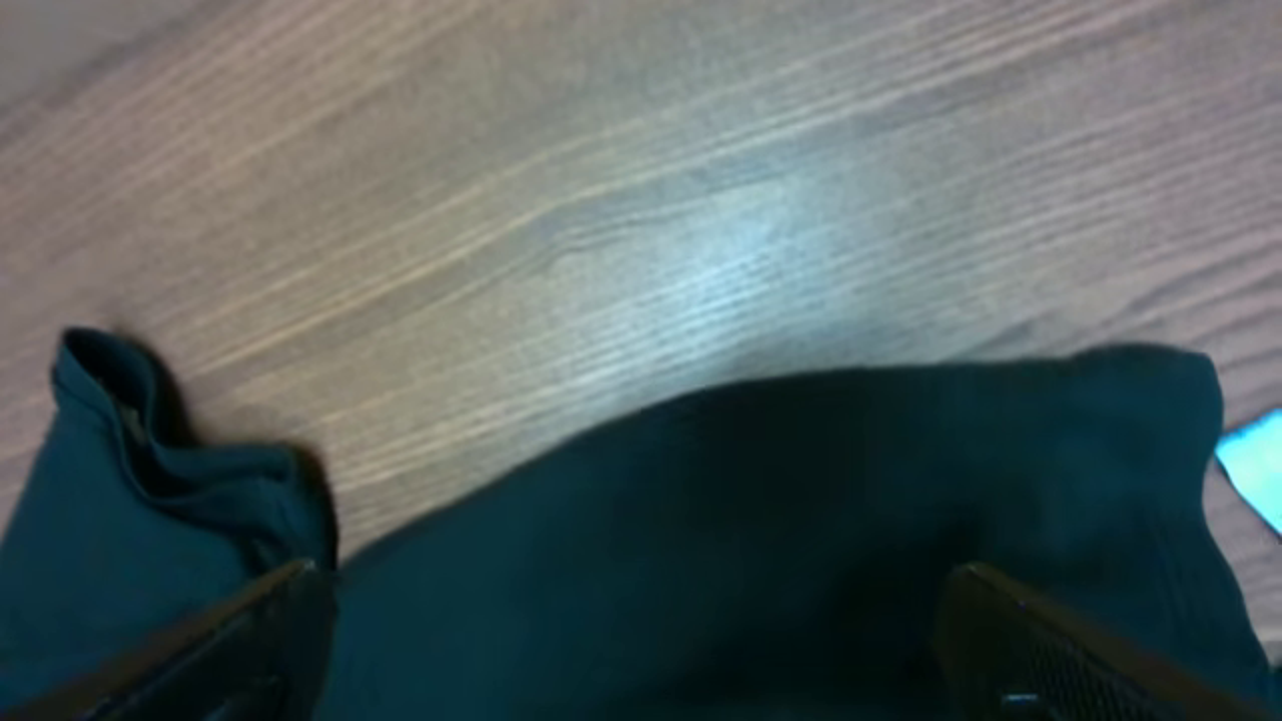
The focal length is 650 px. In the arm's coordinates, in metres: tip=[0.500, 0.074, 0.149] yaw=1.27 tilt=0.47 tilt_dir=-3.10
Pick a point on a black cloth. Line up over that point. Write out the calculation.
Black cloth: pixel (688, 573)
Going straight down, the gripper lands at: (704, 461)
Offset right in the image ≈ -0.006 m
Offset up in the image ≈ -0.042 m
Image right, in the arm's axes = (cos(yaw), sin(yaw)) = (cos(1.27), sin(1.27)) = (0.296, 0.955)
Image up, in the arm's axes = (-sin(yaw), cos(yaw)) = (-0.955, 0.296)
Move = offset right * image right + offset up * image up = -0.006 * (0.296, 0.955) + (-0.042) * (-0.955, 0.296) = (0.038, -0.018) m
Goal = tip + move = (0.500, 0.074) + (0.038, -0.018) = (0.538, 0.056) m
Distance to move = sqrt(0.038^2 + (-0.018)^2) = 0.042 m
Already lined up (within 0.02 m)? 0.042 >= 0.02, so no
